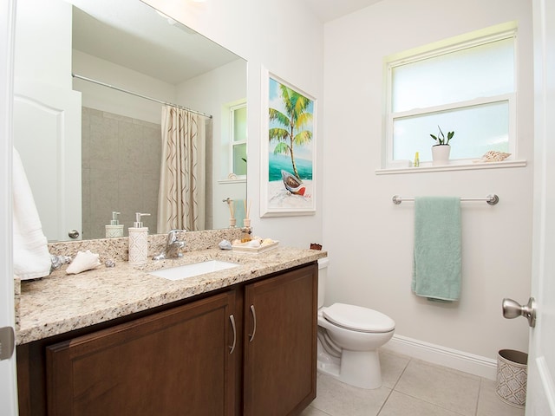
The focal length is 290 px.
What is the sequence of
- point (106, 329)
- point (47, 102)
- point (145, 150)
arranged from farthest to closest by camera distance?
point (145, 150), point (47, 102), point (106, 329)

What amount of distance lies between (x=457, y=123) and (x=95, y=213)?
95.4 inches

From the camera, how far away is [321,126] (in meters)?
2.62

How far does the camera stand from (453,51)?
87.7 inches

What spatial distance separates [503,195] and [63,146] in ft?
8.03

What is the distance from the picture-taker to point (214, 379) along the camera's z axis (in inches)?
38.9

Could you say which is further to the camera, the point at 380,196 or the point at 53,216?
the point at 380,196

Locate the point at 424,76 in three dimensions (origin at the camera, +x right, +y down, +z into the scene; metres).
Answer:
(1.19, -1.06, 2.36)

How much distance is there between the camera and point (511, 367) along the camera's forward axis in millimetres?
1720

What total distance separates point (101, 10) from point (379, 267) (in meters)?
2.36

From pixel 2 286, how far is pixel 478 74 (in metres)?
2.77

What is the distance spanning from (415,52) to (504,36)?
560 millimetres

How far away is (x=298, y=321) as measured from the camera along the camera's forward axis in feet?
4.70

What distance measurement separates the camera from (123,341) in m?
0.74

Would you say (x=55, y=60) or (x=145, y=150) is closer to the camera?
(x=55, y=60)

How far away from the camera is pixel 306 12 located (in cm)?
240

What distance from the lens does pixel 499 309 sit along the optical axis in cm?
195

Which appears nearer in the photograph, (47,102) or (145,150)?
(47,102)

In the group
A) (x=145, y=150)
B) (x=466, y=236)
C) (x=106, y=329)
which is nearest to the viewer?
(x=106, y=329)

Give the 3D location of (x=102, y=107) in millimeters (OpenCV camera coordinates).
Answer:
(-741, -428, 1237)

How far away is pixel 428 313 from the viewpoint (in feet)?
7.18

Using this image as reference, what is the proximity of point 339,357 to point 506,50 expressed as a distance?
246cm

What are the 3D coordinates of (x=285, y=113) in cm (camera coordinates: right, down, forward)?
(6, -70, 218)
